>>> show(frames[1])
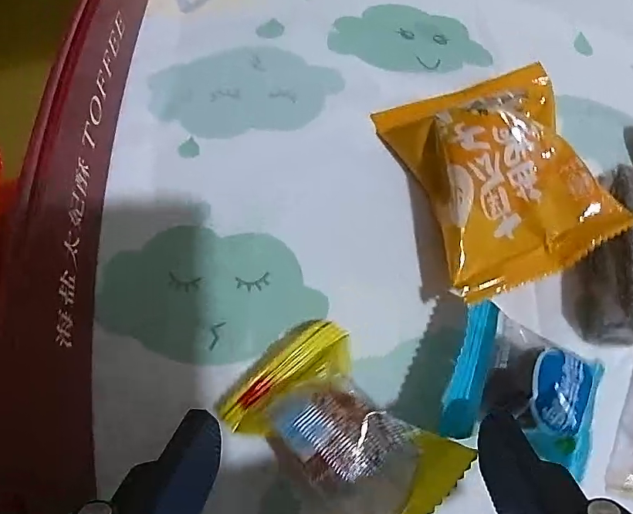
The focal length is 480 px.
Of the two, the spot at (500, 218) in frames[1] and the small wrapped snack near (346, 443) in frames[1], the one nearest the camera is the small wrapped snack near (346, 443) in frames[1].
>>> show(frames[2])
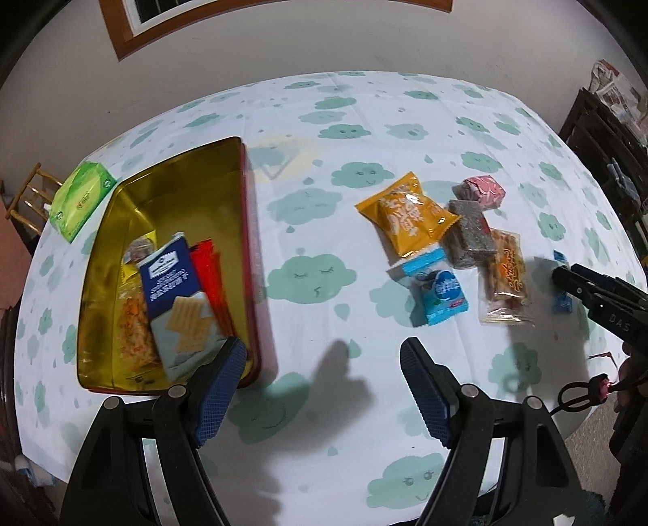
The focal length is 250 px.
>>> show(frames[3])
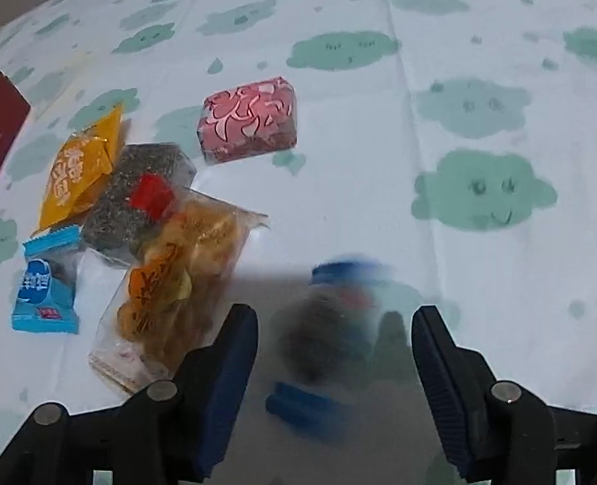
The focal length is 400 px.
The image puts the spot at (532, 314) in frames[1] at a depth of 14.5 centimeters.
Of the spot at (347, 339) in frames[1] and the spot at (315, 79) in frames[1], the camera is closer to the spot at (347, 339) in frames[1].
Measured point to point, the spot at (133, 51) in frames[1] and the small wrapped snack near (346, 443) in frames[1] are 16.7 centimeters apart.
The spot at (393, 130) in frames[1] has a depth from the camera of 16.1 centimeters.
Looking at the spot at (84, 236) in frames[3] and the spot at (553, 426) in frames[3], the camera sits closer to the spot at (553, 426) in frames[3].
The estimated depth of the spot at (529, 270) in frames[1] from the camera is 13.1 centimeters.
